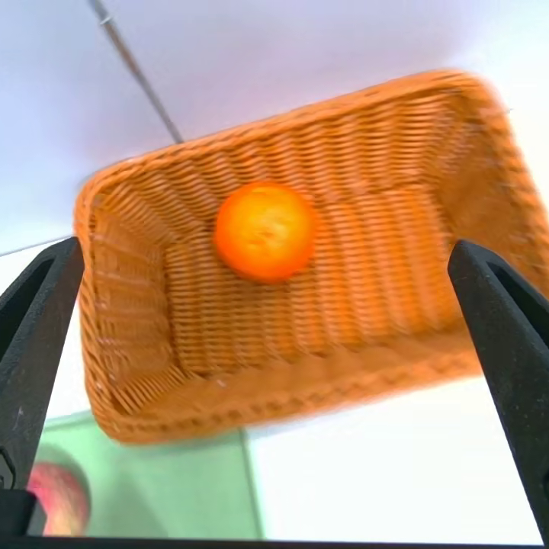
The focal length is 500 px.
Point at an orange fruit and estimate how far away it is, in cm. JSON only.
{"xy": [266, 216], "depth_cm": 32.2}
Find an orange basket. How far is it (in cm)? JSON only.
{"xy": [219, 351], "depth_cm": 38.0}
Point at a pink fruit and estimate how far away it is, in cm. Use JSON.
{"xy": [56, 489], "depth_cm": 34.3}
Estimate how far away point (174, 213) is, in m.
0.395
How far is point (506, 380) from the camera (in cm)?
9.3
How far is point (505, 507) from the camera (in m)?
0.318
